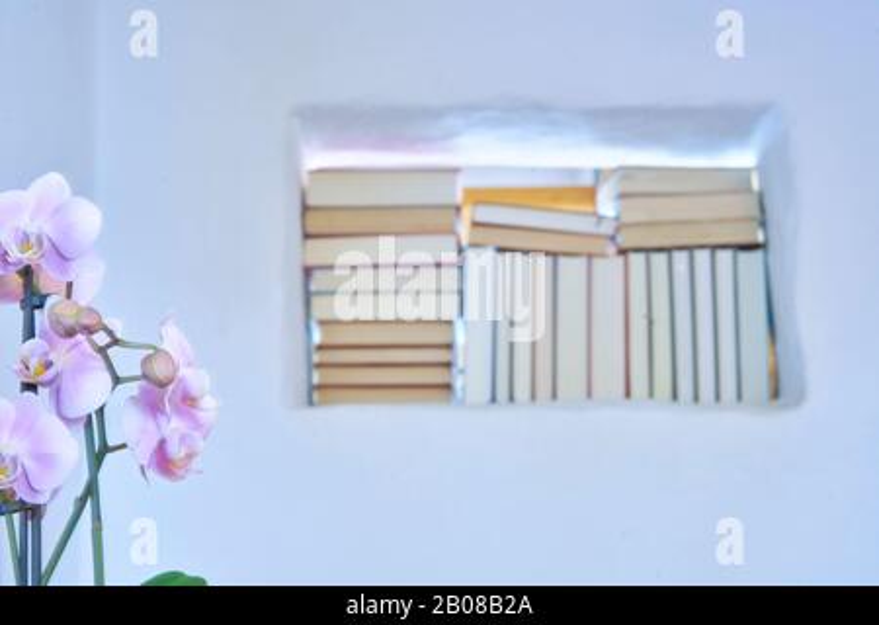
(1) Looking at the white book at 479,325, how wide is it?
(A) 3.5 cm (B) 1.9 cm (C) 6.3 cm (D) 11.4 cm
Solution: A
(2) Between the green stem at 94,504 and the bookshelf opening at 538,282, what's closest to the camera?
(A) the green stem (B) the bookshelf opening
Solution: A
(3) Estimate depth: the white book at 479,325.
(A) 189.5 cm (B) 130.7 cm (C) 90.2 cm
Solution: A
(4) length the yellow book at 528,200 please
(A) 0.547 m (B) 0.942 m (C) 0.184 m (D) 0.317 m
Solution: C
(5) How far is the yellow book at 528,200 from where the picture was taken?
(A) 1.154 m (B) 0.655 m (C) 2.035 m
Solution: C
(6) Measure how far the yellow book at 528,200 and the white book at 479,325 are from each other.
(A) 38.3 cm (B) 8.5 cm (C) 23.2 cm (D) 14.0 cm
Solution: C
